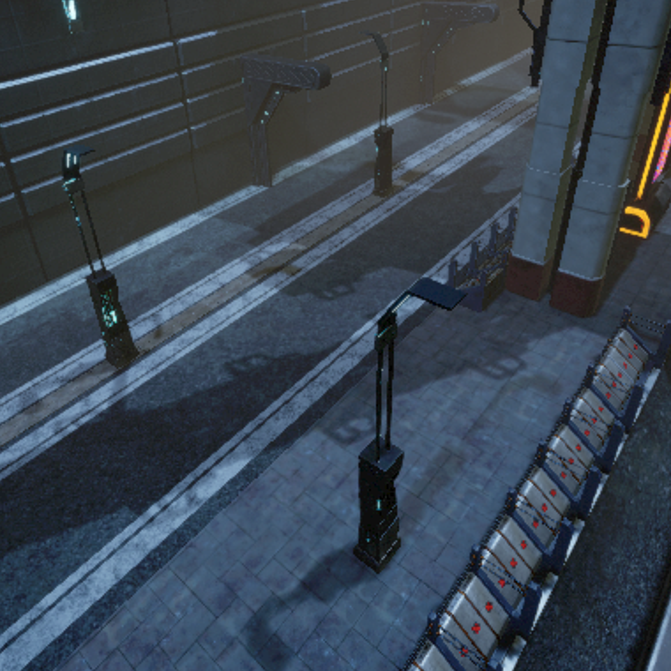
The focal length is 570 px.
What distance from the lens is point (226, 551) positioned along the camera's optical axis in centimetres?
1022

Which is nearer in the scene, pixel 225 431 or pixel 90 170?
pixel 225 431

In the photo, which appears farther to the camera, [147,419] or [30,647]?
[147,419]

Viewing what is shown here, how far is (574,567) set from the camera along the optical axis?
10396 millimetres

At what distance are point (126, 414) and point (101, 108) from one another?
8.91 metres

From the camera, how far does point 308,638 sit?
924 cm

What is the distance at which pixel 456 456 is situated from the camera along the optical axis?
38.4 feet

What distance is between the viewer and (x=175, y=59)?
16289 mm

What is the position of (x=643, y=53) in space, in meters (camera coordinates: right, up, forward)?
(5.91, 5.47, 10.66)

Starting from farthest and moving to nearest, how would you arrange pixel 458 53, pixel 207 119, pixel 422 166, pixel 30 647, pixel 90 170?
pixel 458 53
pixel 422 166
pixel 207 119
pixel 90 170
pixel 30 647

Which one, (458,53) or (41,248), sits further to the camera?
(458,53)

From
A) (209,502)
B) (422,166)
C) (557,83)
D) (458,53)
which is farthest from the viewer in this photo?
(458,53)

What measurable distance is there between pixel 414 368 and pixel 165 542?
21.2 ft

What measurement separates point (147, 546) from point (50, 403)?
456 centimetres

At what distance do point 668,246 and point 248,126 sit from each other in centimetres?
1415

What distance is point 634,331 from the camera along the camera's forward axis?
14.5 m

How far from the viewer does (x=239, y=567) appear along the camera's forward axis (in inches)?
395

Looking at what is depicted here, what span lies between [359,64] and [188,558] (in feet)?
69.0

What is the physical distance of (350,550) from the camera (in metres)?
10.3

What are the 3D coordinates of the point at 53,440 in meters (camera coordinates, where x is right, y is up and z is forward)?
(-5.99, -2.15, 11.99)

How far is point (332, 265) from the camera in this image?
55.5 ft

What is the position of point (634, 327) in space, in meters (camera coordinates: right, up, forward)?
(7.24, 0.33, 14.58)

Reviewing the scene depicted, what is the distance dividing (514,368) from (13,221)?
13.5 metres
